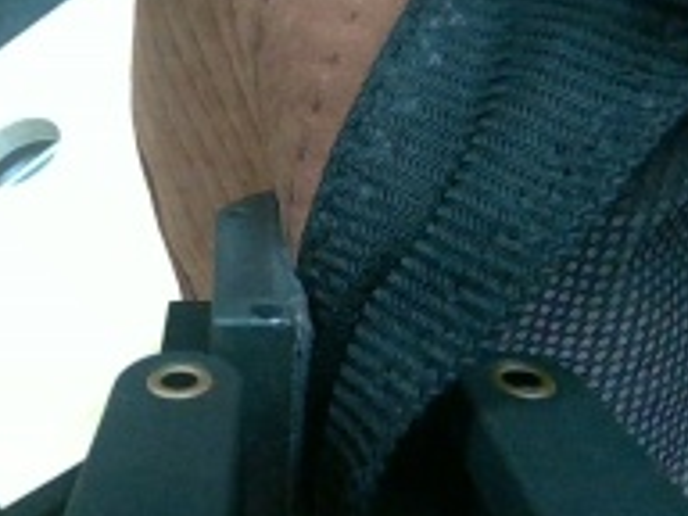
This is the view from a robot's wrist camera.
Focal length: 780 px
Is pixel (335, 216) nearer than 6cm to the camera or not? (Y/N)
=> N
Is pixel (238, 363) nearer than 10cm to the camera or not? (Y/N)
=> Y
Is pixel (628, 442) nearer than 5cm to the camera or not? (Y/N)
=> N
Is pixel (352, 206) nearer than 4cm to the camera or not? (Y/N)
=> N
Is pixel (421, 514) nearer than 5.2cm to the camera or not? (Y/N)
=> N
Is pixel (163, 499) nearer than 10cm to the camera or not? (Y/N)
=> Y
